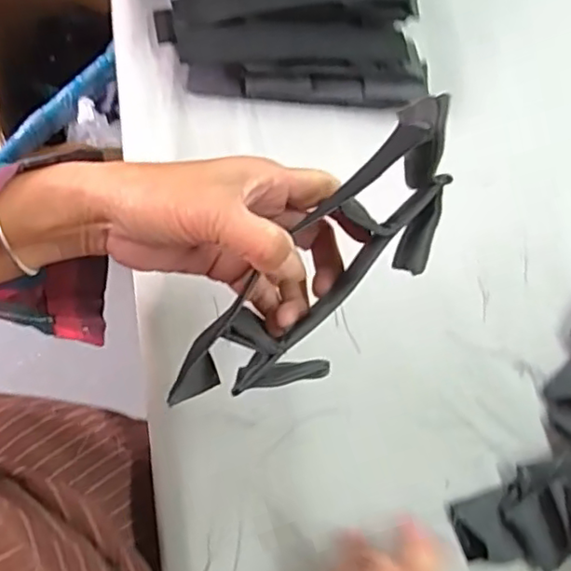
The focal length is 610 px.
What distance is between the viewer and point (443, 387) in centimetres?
43.3

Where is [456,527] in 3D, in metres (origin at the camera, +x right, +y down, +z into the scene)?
(0.110, 0.156, 0.390)

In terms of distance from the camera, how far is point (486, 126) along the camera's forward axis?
51.1 centimetres

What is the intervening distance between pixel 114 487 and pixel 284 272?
0.777 ft

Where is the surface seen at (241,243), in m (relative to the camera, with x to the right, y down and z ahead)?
(-0.020, -0.019, 0.275)

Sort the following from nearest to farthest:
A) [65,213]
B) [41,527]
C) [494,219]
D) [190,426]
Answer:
1. [65,213]
2. [41,527]
3. [190,426]
4. [494,219]

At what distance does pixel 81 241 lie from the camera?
0.310 metres

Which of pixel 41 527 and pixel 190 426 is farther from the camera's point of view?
pixel 190 426

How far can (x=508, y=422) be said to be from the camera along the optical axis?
0.421 metres

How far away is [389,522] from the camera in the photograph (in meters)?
0.379

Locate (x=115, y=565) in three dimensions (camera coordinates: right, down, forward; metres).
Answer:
(-0.104, 0.171, 0.376)

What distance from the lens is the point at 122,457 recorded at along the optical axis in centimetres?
43.2

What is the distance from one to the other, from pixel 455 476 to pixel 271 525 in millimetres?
127

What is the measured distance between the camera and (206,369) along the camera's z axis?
1.112 feet

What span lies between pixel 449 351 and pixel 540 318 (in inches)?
2.95

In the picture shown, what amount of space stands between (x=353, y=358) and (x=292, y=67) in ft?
0.779

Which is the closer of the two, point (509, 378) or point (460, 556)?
point (460, 556)

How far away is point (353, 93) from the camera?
50.1 centimetres

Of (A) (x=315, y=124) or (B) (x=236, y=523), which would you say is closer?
(B) (x=236, y=523)

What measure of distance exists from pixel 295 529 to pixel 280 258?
0.623ft

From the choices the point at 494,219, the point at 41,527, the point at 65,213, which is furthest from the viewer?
the point at 494,219

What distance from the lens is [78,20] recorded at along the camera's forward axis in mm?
1237

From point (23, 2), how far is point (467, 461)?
1202 millimetres
